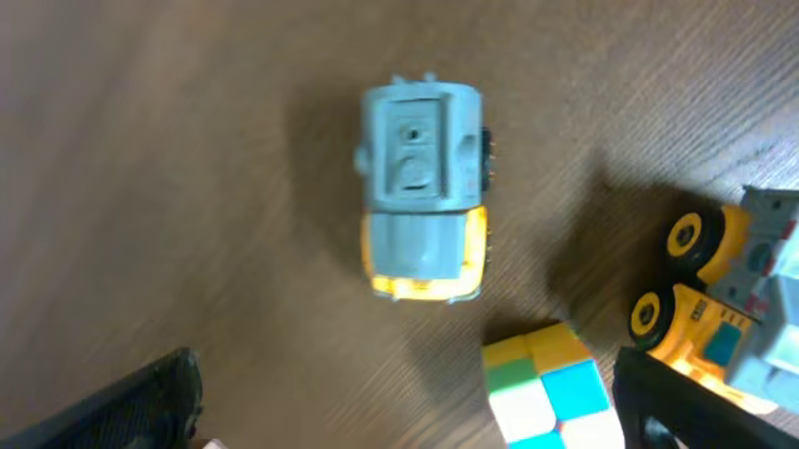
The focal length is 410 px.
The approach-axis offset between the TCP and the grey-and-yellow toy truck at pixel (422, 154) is 8 centimetres.
